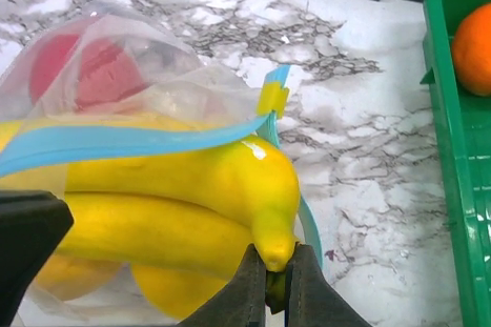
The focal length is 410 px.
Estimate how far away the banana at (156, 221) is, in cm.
18.1
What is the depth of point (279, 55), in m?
0.37
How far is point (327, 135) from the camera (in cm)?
35.7
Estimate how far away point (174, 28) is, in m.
0.37
